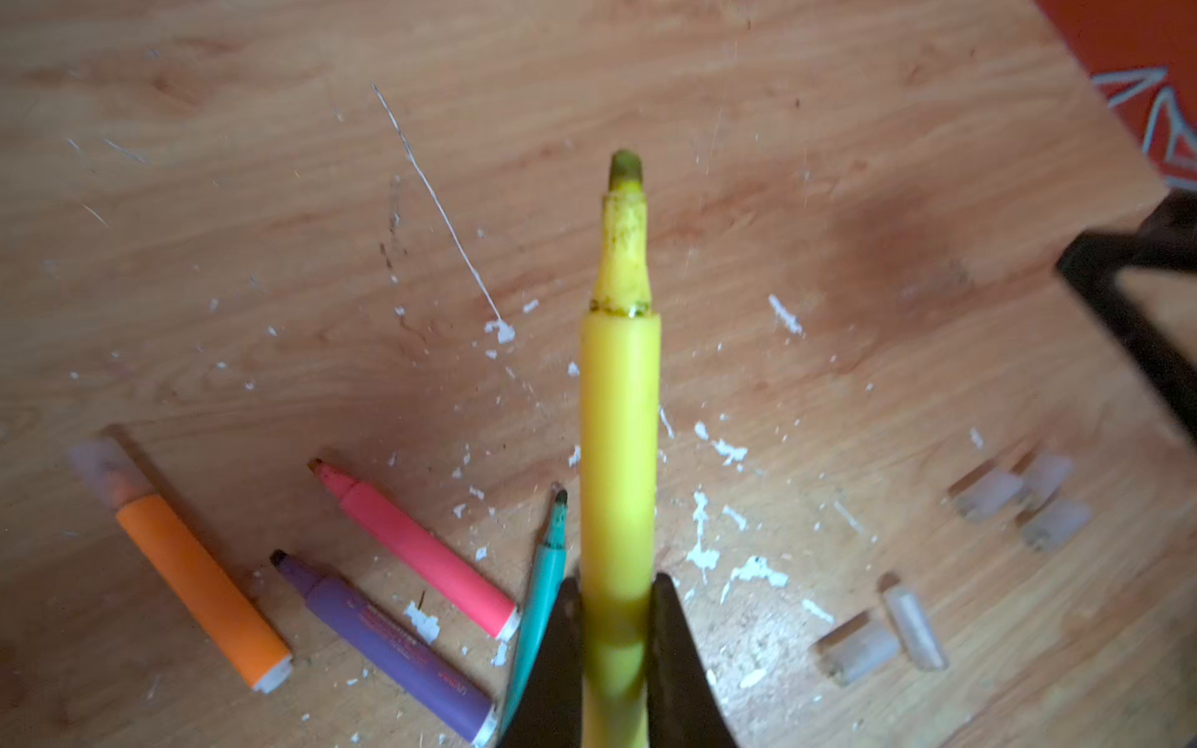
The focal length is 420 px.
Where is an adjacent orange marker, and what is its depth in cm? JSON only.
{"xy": [234, 624], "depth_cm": 18.1}
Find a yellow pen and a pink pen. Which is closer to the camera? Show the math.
Yellow pen: at (621, 328), depth ≈ 6.9 cm
Pink pen: at (421, 551), depth ≈ 19.8 cm
Comparison: 6.9 < 19.8
Answer: yellow pen
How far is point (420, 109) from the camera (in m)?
0.269
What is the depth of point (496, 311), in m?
0.243
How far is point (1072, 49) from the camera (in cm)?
42.8
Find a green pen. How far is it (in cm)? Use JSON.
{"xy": [550, 554], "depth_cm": 20.3}
